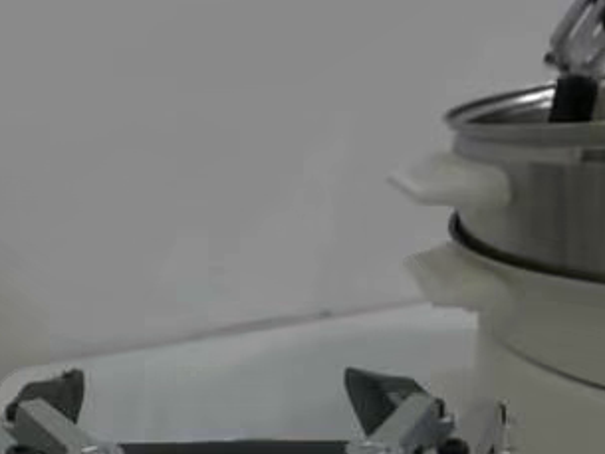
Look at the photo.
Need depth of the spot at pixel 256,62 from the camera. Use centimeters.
Somewhere near 65.4 cm.

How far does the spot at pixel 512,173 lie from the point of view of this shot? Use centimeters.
I'd say 35.5 cm.

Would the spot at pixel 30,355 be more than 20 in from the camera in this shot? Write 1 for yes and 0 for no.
1

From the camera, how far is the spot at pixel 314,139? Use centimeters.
67.9 cm or so.

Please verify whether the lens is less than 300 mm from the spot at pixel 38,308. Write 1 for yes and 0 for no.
0

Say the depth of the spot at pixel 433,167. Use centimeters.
The camera is 39.6 cm from the spot at pixel 433,167.

